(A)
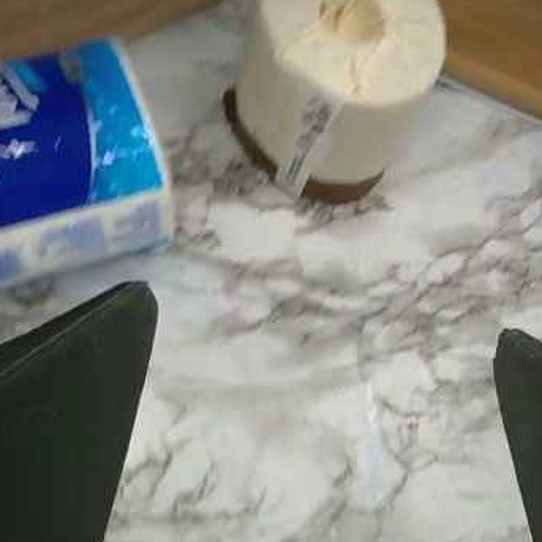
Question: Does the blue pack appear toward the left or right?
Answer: left

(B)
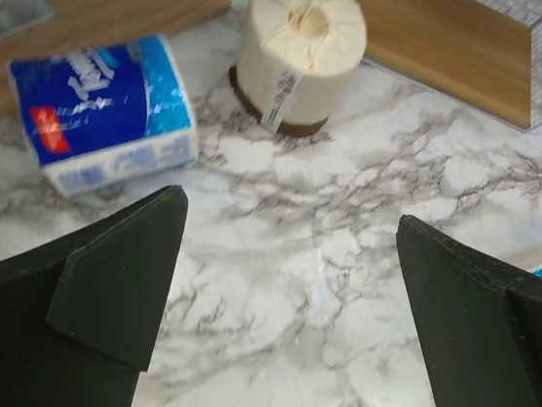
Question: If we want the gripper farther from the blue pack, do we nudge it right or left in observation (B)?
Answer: right

